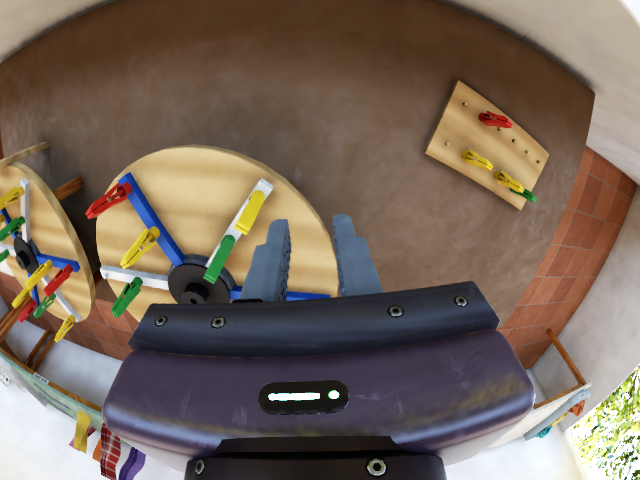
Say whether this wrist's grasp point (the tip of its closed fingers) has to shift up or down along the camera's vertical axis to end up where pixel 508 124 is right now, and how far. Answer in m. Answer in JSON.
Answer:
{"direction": "up", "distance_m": 0.150}

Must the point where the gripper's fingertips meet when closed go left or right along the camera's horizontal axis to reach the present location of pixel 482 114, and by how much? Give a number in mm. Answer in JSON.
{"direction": "right", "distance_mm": 254}

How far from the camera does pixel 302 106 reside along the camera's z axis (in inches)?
13.45

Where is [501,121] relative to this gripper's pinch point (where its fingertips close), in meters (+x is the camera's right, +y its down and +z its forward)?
(0.255, -0.158, 0.119)

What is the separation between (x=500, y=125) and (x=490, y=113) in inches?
1.28

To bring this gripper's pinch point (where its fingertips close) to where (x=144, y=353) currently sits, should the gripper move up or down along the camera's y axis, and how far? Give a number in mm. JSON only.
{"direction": "down", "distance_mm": 38}

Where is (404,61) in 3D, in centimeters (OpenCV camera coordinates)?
(12.0, -25.4, 30.7)

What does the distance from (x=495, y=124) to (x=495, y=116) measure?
0.47 inches

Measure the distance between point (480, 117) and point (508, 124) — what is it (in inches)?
2.60

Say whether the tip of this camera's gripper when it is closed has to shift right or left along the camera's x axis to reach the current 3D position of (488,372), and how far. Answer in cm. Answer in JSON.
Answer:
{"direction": "right", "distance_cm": 4.4}

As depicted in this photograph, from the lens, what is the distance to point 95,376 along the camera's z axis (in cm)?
171.7

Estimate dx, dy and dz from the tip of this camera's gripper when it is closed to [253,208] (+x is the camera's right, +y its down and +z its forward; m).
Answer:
(-0.053, -0.022, 0.065)

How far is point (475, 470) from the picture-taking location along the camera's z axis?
1.39 metres

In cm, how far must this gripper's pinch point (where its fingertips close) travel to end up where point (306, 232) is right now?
14.2

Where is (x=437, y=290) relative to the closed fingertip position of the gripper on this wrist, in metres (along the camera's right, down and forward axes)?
(0.041, 0.021, -0.089)

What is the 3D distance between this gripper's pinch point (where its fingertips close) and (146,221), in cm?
23.7

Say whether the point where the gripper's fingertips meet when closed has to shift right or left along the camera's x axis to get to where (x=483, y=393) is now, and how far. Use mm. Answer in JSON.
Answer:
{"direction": "right", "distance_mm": 41}

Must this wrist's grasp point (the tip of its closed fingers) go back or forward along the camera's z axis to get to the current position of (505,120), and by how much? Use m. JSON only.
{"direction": "forward", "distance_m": 0.111}

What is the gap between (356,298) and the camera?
0.250 feet

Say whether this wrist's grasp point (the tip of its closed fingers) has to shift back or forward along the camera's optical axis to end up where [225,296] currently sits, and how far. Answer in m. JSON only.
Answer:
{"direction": "forward", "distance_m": 0.168}
